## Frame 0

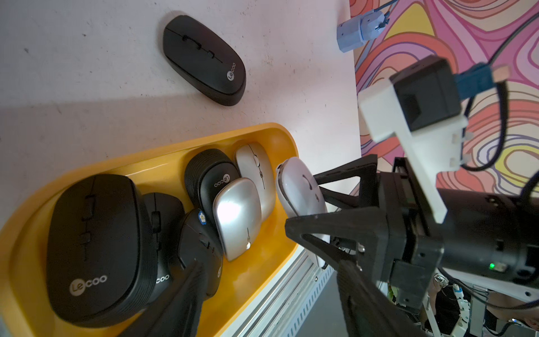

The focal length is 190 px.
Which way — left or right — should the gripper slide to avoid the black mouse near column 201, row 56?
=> right
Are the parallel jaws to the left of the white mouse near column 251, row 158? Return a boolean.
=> false
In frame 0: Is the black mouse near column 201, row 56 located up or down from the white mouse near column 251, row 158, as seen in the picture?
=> up
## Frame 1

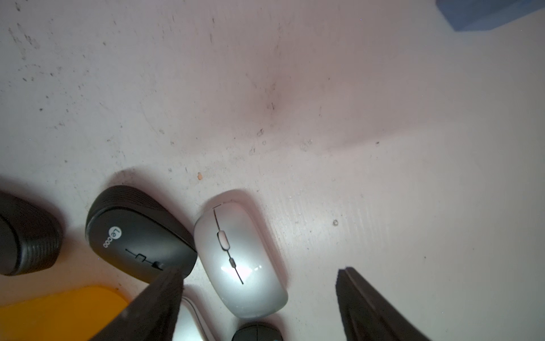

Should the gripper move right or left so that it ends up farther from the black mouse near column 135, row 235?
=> right
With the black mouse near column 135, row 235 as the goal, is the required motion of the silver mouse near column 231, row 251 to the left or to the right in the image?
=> left
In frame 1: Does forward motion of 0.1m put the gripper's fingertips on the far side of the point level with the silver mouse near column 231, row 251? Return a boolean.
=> true
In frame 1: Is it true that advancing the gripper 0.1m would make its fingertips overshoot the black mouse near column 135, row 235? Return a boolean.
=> true
